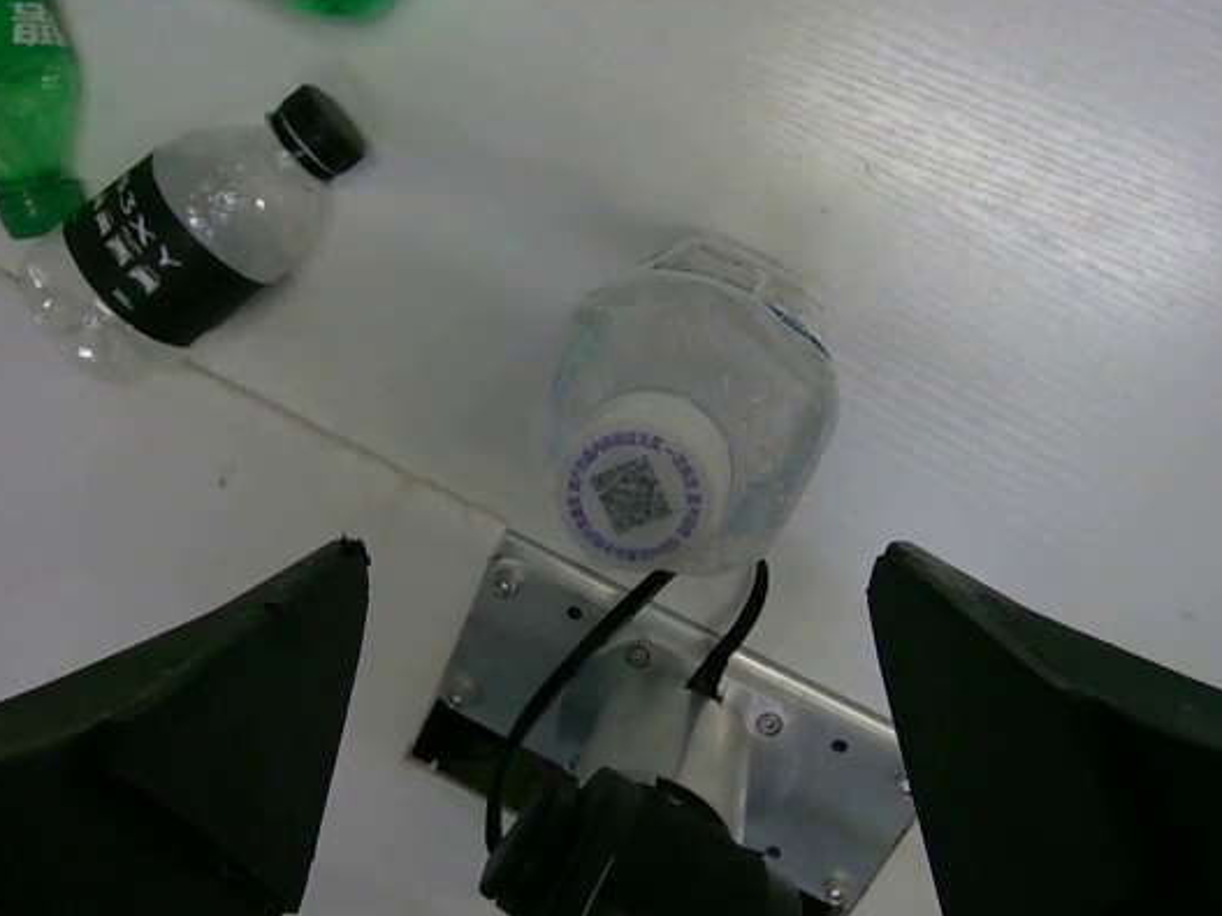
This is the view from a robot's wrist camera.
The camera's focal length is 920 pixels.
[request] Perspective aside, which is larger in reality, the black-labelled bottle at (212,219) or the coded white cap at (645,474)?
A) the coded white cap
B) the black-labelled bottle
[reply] B)
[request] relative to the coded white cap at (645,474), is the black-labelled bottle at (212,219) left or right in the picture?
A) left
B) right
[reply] A)
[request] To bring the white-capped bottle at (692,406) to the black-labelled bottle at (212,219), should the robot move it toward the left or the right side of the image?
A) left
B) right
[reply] A)
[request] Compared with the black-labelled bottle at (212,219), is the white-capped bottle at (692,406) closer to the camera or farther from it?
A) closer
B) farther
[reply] A)
